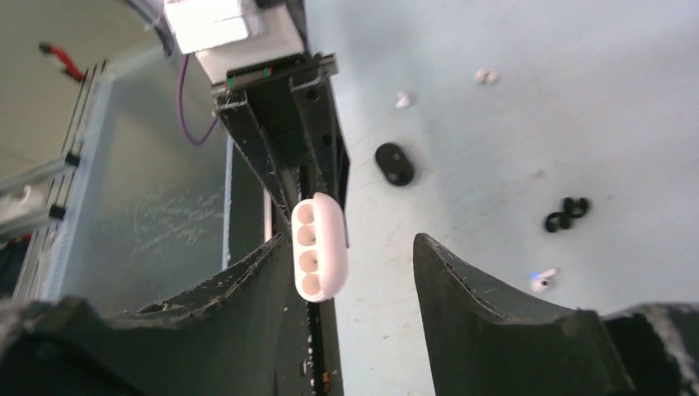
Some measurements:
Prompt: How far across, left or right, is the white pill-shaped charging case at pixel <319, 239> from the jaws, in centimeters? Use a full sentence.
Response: The left/right displacement of the white pill-shaped charging case at pixel <319, 239> relative to the tool tip is 2.0 cm to the left.

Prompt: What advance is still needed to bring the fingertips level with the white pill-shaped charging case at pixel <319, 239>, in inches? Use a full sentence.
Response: For the fingertips to be even with the white pill-shaped charging case at pixel <319, 239>, the arm must advance 1.6 in.

